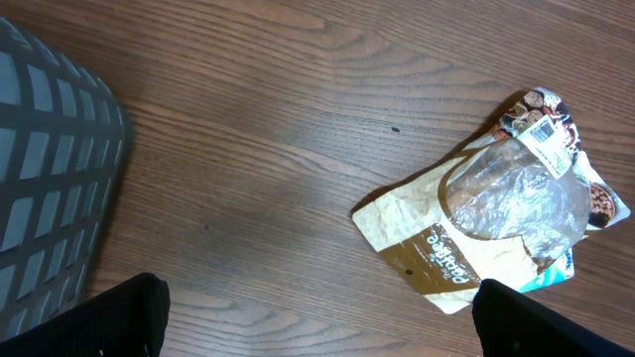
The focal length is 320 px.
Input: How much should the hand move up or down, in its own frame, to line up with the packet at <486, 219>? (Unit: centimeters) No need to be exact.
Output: 8 cm down.
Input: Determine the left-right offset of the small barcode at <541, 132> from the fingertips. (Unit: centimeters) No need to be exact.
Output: 20 cm right.
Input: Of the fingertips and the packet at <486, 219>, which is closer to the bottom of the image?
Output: The fingertips.
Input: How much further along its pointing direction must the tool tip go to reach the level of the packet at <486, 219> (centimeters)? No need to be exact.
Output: 17 cm.
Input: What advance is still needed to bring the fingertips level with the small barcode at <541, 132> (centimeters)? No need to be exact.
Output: 21 cm.
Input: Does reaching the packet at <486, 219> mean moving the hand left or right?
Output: Right.
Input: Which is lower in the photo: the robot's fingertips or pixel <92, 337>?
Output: Pixel <92, 337>.
